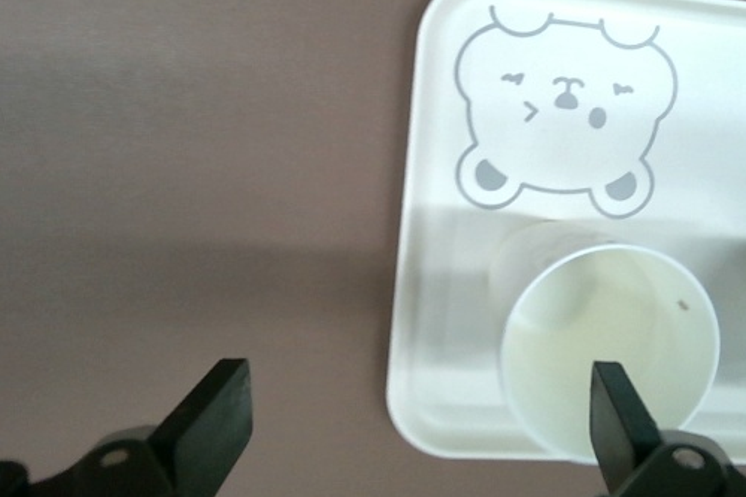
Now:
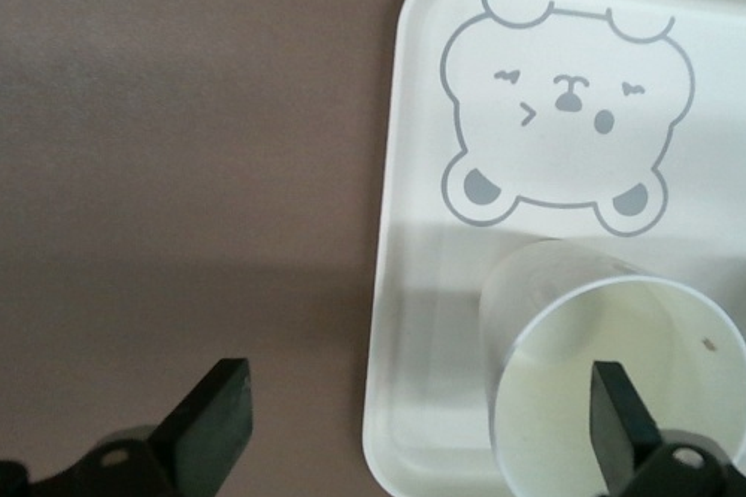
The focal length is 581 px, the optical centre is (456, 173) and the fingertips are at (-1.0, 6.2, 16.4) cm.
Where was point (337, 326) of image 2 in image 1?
[363, 297]
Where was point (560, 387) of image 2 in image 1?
[556, 350]
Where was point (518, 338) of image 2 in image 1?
[518, 301]
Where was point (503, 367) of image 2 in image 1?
[506, 328]
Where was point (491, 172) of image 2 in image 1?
[499, 162]
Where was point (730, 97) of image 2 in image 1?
[708, 96]
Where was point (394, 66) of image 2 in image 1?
[415, 70]
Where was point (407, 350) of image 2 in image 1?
[425, 318]
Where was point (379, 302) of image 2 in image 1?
[401, 275]
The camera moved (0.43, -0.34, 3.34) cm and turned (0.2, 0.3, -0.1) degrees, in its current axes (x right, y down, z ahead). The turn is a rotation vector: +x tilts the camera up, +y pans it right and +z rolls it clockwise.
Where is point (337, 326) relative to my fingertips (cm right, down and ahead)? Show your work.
Match in image 1: (363, 297)
Lens distortion: small
Corrected for the turn = (363, 297) rotated by (-0.2, -0.3, 0.1) degrees = (360, 299)
Shift in y = 299 − 326 = -27 px
Pixels from centre = 299 − 173 = 126 px
Depth = (focal length × move down − pixels from centre × move ahead) ÷ shift = (581 × (-0.34) − 126 × 3.34) ÷ (-27) = (-197.54 − 420.84) ÷ (-27) = -618.38 ÷ (-27) = 22.9 cm
Right of the camera = (x − centre x) × depth ÷ focal length = (337 − 456) × 22.9 ÷ 581 = -4.7 cm
Down from the camera = (y − centre y) × depth ÷ focal length = (326 − 173) × 22.9 ÷ 581 = 6.0 cm
From the fingertips = (right, down, depth) − fingertips = (-4.7, 6.0, 22.9) − (-1.0, 6.2, 16.4) = (-3.7, -0.2, 6.5) cm
Between the fingers? no
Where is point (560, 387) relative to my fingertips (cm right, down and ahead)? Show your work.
Match in image 1: (556, 350)
Lens distortion: small
Corrected for the turn = (556, 350) rotated by (-0.2, -0.3, 0.1) degrees = (553, 352)
Shift in y = 352 − 387 = -35 px
Pixels from centre = 352 − 173 = 179 px
Depth = (focal length × move down − pixels from centre × move ahead) ÷ shift = (581 × (-0.34) − 179 × 3.34) ÷ (-35) = (-197.54 − 597.86) ÷ (-35) = -795.4 ÷ (-35) = 22.7 cm
Right of the camera = (x − centre x) × depth ÷ focal length = (560 − 456) × 22.7 ÷ 581 = 4.1 cm
Down from the camera = (y − centre y) × depth ÷ focal length = (387 − 173) × 22.7 ÷ 581 = 8.4 cm
From the fingertips = (right, down, depth) − fingertips = (4.1, 8.4, 22.7) − (-1.0, 6.2, 16.4) = (5.1, 2.2, 6.3) cm
Between the fingers? no
